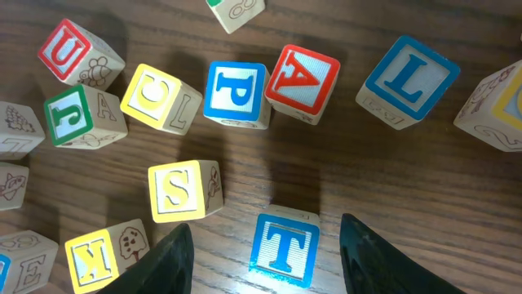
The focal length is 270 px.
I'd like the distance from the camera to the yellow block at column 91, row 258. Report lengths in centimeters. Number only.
14.5

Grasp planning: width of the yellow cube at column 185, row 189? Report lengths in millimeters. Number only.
40

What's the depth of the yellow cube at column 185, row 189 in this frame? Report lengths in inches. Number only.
5.4

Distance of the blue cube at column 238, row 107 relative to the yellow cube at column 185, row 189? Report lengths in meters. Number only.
0.050

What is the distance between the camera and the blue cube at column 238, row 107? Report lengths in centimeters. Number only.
13.5

